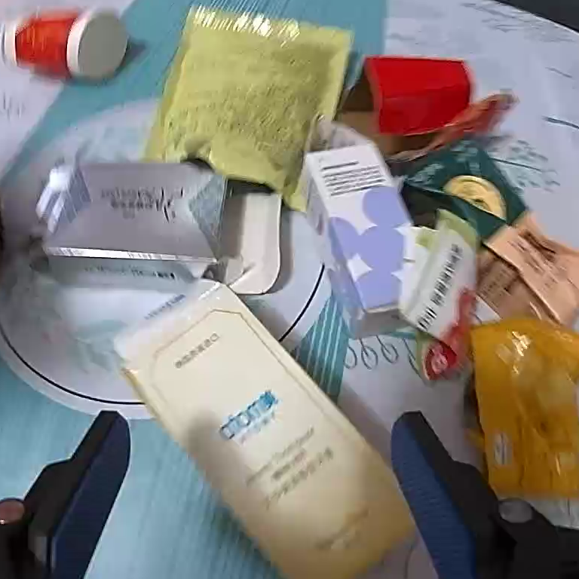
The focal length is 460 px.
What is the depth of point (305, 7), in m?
0.333
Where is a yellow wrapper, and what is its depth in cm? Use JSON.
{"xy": [248, 91], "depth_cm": 24.5}
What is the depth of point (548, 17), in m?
0.992
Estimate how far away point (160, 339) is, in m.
0.169
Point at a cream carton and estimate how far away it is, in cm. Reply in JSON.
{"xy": [281, 455], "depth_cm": 14.6}
